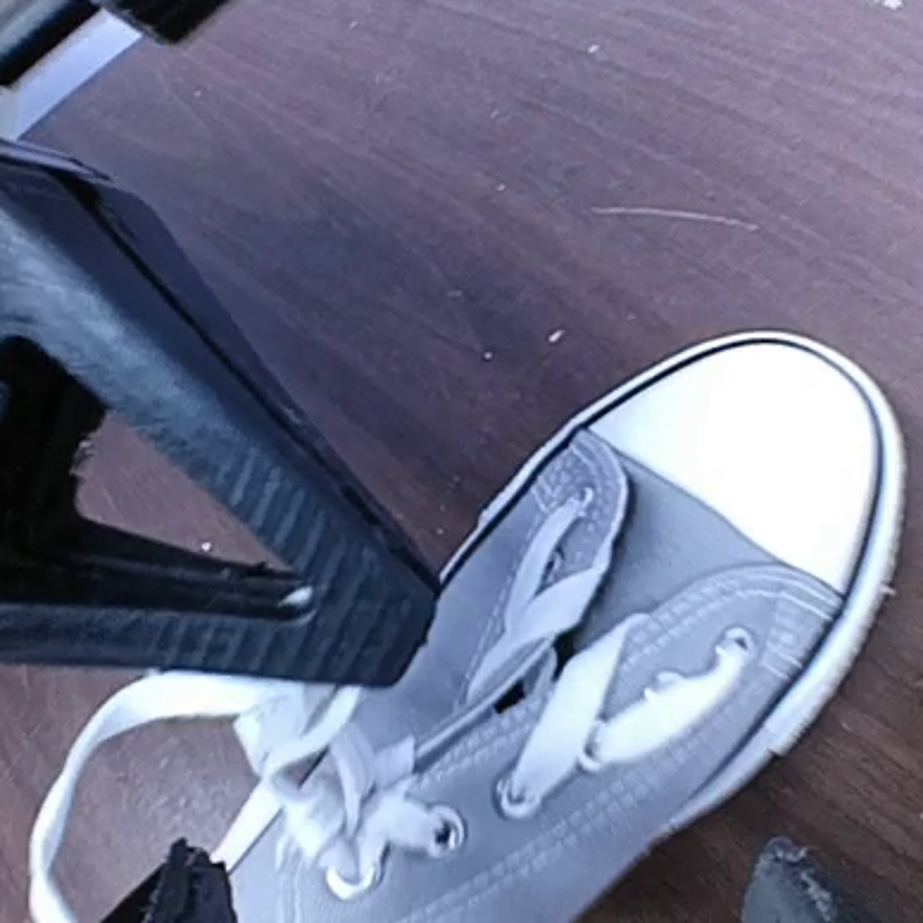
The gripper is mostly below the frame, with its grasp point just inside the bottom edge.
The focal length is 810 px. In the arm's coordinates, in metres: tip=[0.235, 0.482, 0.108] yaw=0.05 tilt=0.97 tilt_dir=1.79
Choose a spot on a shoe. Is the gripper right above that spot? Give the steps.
Shoe: pixel (657, 607)
Spot straight below the gripper: (543, 892)
Offset right in the image ≈ 0.024 m
Offset up in the image ≈ 0.051 m
Image right, in the arm's axes = (cos(yaw), sin(yaw)) = (cos(0.05), sin(0.05)) = (0.999, 0.050)
Image up, in the arm's axes = (-sin(yaw), cos(yaw)) = (-0.050, 0.999)
Move = offset right × image right + offset up × image up = 0.024 × (0.999, 0.050) + 0.051 × (-0.050, 0.999) = (0.021, 0.052) m
Goal = tip + move = (0.235, 0.482) + (0.021, 0.052) = (0.256, 0.534) m
Distance to move = √(0.021² + 0.052²) = 0.056 m
Lined up (within 0.02 m)? 0.056 ≥ 0.02, so no
